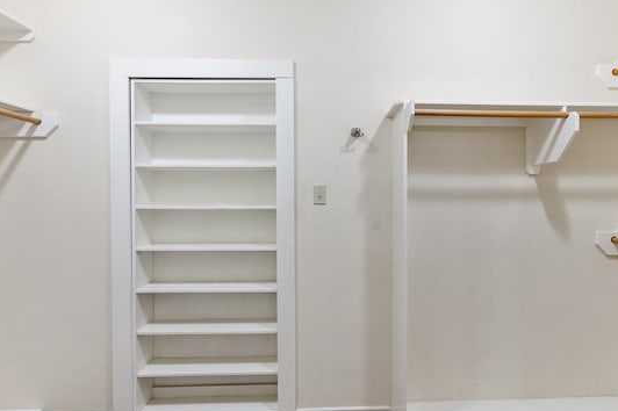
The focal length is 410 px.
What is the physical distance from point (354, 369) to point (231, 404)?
0.67 m

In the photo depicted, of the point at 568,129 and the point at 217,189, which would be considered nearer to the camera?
the point at 568,129

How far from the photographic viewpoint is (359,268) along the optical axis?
6.91 feet

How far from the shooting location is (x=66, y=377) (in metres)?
2.15

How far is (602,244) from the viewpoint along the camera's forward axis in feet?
6.80

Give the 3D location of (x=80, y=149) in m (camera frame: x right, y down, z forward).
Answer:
(-1.15, -0.28, 2.13)

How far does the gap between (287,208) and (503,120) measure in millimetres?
1182

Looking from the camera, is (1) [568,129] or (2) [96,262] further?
(2) [96,262]

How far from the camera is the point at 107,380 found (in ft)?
7.03

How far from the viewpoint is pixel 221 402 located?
7.19 feet

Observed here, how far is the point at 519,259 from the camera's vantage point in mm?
2094

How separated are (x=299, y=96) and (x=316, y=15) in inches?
16.6

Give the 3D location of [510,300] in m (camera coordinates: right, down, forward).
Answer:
(1.07, 0.50, 2.10)

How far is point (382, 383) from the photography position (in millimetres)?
2097

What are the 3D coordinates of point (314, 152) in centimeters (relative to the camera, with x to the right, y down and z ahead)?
(3, -27, 210)

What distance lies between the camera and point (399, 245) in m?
1.90

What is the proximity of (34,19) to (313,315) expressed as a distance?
204 centimetres

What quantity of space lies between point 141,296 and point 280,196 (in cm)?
89

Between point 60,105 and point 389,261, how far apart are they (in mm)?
1841

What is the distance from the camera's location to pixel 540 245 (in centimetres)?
209

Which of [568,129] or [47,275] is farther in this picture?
[47,275]
